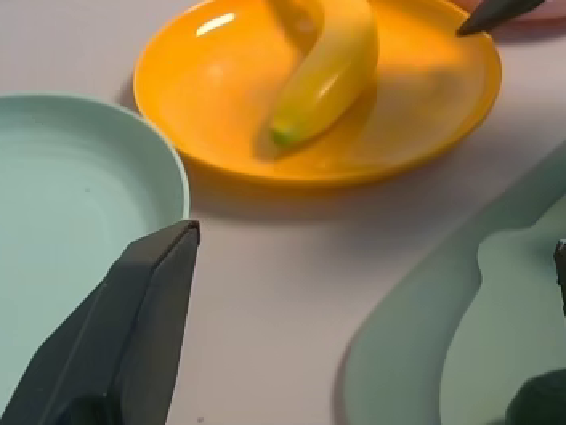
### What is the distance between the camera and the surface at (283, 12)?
Approximately 0.420m.

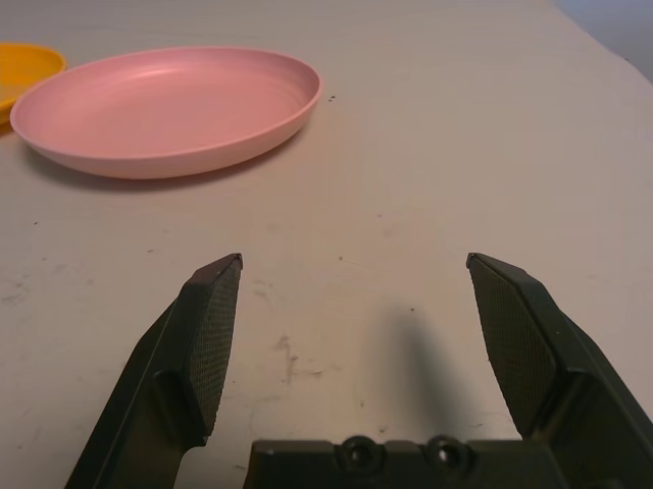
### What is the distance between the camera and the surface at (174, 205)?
Approximately 0.221m.

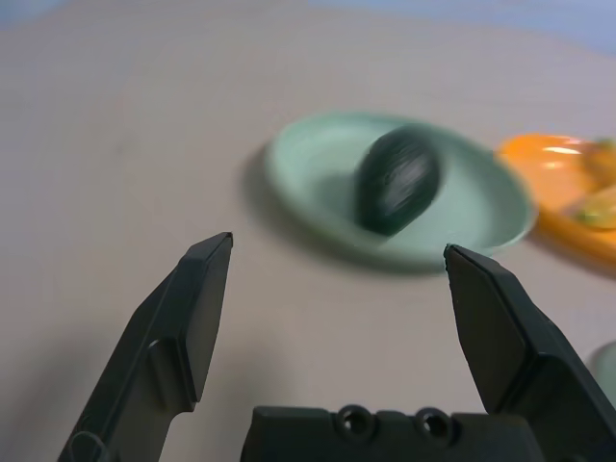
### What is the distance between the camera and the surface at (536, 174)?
Approximately 0.311m.

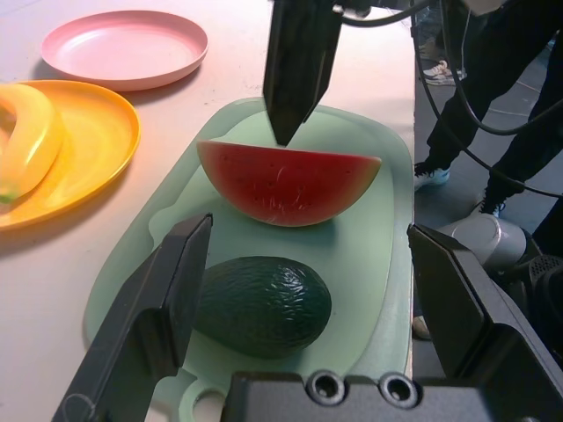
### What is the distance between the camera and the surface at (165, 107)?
Approximately 0.396m.

